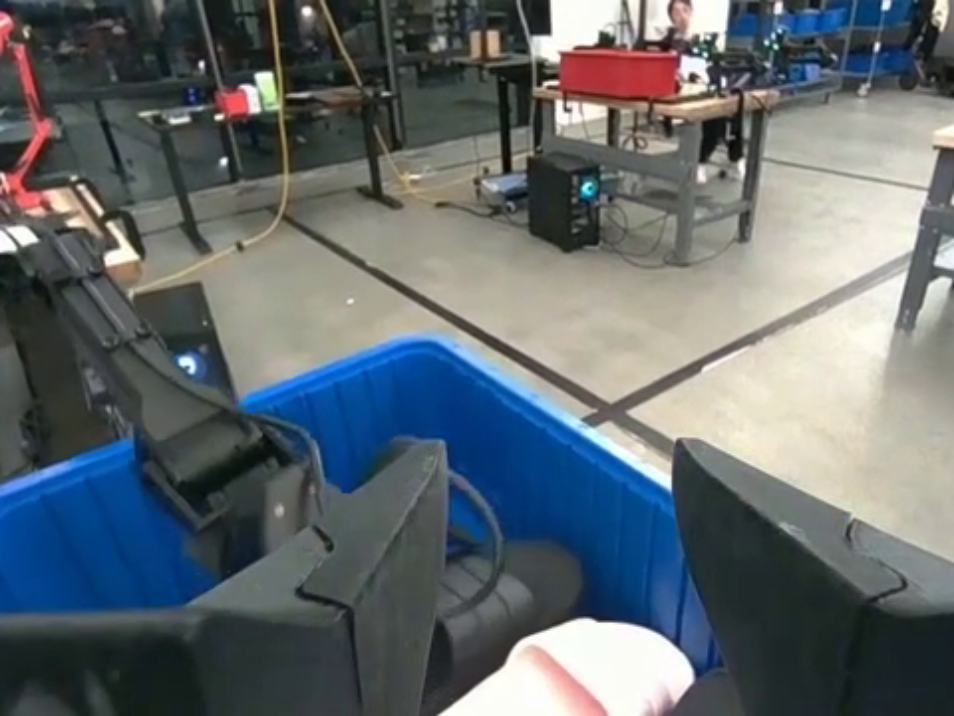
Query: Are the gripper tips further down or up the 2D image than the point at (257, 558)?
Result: Up.
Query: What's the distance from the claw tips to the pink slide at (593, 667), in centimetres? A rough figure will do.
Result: About 39 centimetres.
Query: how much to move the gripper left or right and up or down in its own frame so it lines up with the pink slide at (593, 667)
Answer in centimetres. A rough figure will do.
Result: 4 centimetres right, then 30 centimetres down.
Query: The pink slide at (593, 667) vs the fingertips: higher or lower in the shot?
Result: Lower.
